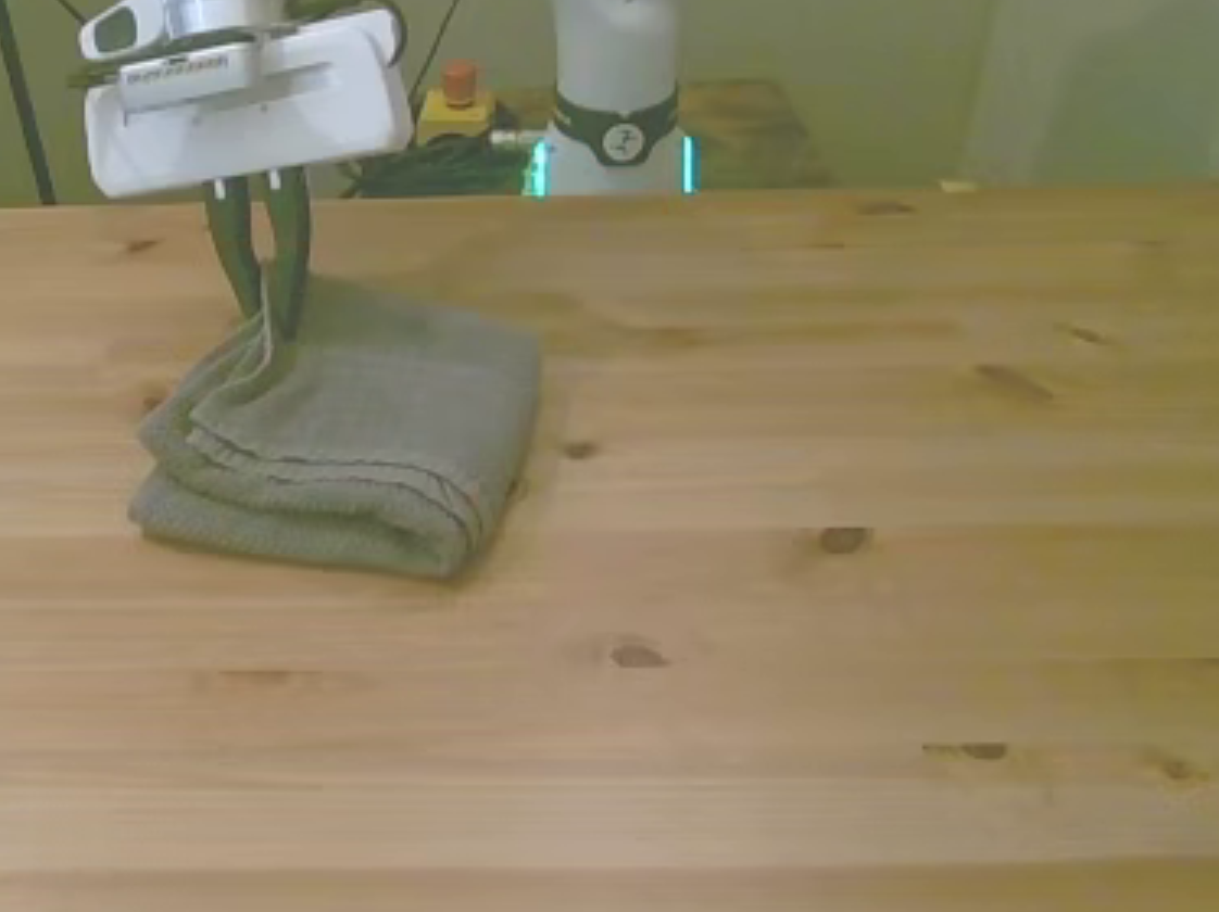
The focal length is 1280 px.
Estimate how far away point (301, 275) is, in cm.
76.5
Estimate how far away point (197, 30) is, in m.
0.723
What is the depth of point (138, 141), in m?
0.771
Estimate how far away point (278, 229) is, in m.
0.756
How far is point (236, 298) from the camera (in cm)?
77.0
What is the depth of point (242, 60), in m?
0.735
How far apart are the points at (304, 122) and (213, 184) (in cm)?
7.3
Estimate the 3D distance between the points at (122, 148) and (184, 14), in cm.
9.9
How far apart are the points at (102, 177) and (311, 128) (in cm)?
14.1
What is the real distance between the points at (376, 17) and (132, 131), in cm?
16.6
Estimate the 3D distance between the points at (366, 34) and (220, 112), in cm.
10.1
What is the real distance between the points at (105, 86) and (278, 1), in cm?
12.0
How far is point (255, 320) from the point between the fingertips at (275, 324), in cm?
1.3
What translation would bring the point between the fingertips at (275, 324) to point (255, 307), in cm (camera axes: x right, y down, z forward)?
-1.2, -1.0, 0.5
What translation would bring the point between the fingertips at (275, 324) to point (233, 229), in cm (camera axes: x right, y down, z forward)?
-2.4, -5.7, -1.1
